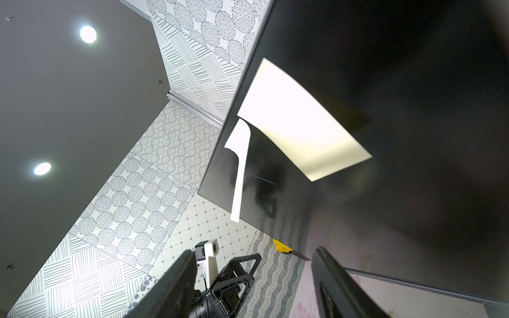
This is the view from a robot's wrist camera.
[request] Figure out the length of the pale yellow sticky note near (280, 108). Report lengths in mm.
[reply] ~77 mm.
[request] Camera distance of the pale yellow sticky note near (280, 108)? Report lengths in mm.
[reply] ~115 mm.
